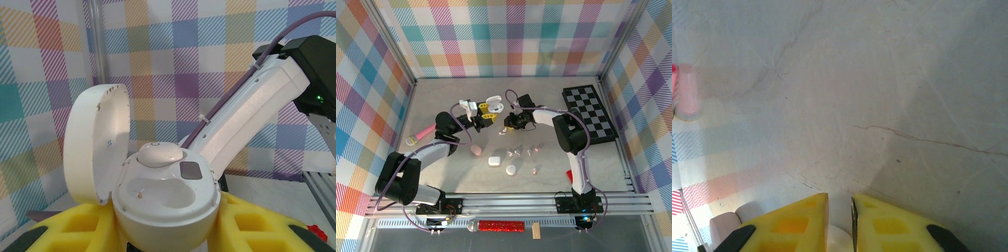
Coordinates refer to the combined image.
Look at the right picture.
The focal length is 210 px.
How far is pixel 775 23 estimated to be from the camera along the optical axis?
11.8cm

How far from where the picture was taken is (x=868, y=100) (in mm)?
82

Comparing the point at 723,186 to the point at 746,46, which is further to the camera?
the point at 723,186

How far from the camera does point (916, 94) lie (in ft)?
0.223

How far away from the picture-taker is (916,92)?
0.223ft

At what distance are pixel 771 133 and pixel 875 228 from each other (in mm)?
99

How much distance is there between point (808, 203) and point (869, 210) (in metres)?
0.023

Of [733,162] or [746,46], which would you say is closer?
[746,46]

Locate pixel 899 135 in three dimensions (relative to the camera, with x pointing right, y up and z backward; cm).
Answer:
(2.2, -0.3, -7.5)

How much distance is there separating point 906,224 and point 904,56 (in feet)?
0.180

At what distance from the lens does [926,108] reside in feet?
0.218

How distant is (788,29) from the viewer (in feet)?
0.361

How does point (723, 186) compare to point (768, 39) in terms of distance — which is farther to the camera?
point (723, 186)

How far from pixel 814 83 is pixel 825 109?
1.5cm

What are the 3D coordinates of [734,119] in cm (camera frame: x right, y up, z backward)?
(-9.5, 0.6, -18.9)

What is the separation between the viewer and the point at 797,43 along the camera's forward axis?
10.7cm

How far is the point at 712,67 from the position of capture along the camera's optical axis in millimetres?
207
